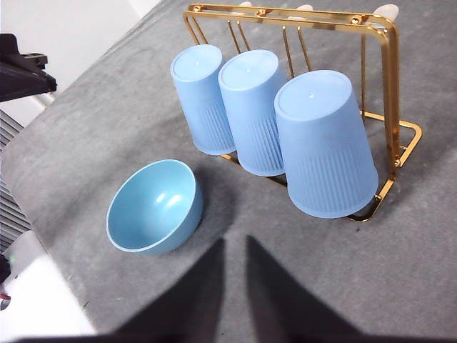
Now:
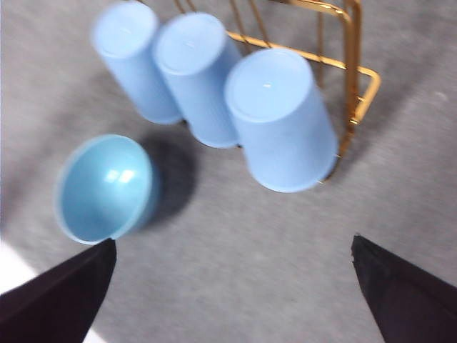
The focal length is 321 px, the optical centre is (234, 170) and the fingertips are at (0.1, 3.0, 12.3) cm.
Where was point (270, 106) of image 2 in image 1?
[312, 109]
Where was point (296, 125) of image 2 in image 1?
[336, 129]
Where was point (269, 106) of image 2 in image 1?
[311, 109]
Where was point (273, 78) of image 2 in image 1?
[317, 91]
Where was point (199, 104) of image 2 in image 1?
[248, 122]
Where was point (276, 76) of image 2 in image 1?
[320, 89]
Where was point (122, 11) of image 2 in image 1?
[197, 51]
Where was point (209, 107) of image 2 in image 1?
[257, 125]
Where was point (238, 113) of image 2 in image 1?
[283, 114]
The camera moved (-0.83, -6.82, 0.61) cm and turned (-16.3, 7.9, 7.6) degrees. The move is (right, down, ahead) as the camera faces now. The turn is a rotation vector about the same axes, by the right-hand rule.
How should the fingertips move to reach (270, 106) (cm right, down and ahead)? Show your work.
Same point in image 1: (312, 109)
Lens distortion: small
Without the rotation = (312, 109) rotated by (16.3, -7.9, -7.6) degrees = (256, 1)
Parallax in y = 1 − 106 = -105 px
Pixels from centre = 1 − 170 = -169 px
Depth = (focal length × move down − pixels from centre × move ahead) / parallax = (321 × (-6.82) − (-169) × 0.61) / (-105) = (-2189.22 − (-103.09)) / (-105) = -2086.13 / (-105) = 19.9 cm
Right of the camera = (x − centre x) × depth / focal length = (270 − 234) × 19.9 / 321 = 2.2 cm
Down from the camera = (y − centre y) × depth / focal length = (106 − 170) × 19.9 / 321 = -4.0 cm
From the fingertips = (right, down, depth) − fingertips = (2.2, -4.0, 19.9) − (0.1, 3.0, 12.3) = (2.1, -7.0, 7.6) cm
Is that point where the fingertips would close? no
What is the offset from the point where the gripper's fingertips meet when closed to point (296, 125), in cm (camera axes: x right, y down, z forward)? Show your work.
Same point in image 1: (336, 129)
Lens distortion: small
Without the rotation = (336, 129) rotated by (16.3, -7.9, -7.6) degrees = (283, 22)
Parallax in y = 22 − 125 = -103 px
Pixels from centre = 22 − 170 = -148 px
Depth = (focal length × move down − pixels from centre × move ahead) / parallax = (321 × (-6.82) − (-148) × 0.61) / (-103) = (-2189.22 − (-90.28)) / (-103) = -2098.94 / (-103) = 20.4 cm
Right of the camera = (x − centre x) × depth / focal length = (296 − 234) × 20.4 / 321 = 3.9 cm
Down from the camera = (y − centre y) × depth / focal length = (125 − 170) × 20.4 / 321 = -2.9 cm
From the fingertips = (right, down, depth) − fingertips = (3.9, -2.9, 20.4) − (0.1, 3.0, 12.3) = (3.8, -5.9, 8.1) cm
Is that point where the fingertips would close? no
